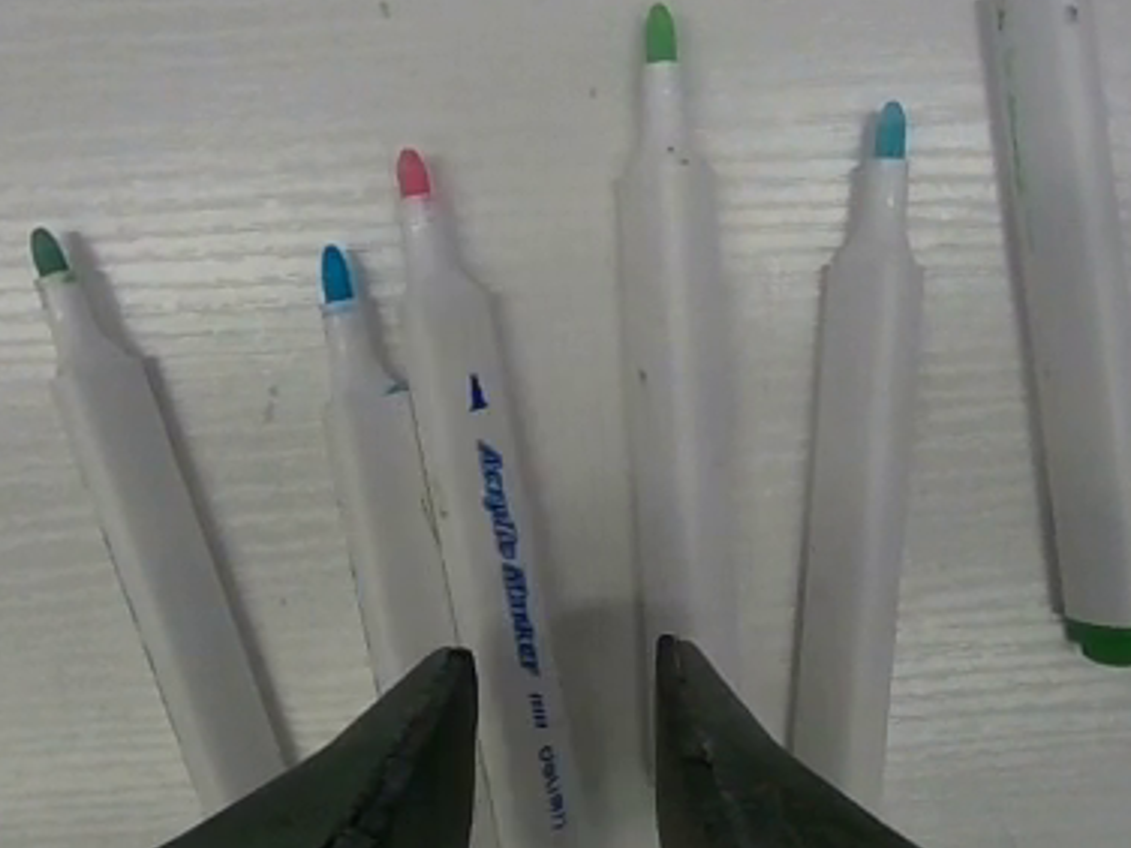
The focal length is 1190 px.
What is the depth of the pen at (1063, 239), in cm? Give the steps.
Actual span ≈ 1.3 cm
Edge pixels: (1018, 245), (1120, 233)
Span in the image = √((1120 − 1018)² + (245 − 233)²) = 103 px
Depth = focal length × actual span / span in the image = 1190 × 1.3 / 103 = 15.0 cm
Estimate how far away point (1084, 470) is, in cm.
16.2
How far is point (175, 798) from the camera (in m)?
0.175
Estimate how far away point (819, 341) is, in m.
0.162
